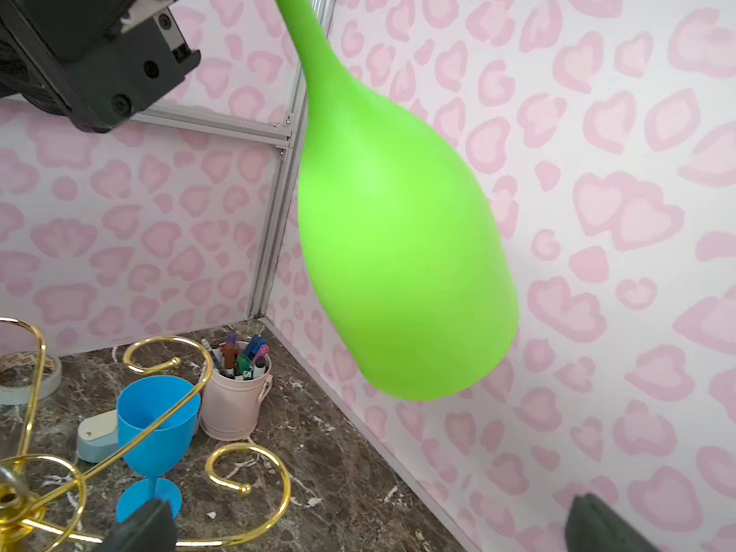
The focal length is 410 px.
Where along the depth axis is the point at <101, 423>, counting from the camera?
Roughly 54.5cm
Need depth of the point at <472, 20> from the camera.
Roughly 59.1cm
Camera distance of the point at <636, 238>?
Roughly 47.6cm
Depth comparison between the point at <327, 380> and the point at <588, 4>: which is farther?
The point at <327, 380>
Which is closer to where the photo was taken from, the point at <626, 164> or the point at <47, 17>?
The point at <47, 17>
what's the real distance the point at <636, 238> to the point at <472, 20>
Roughly 36.0cm
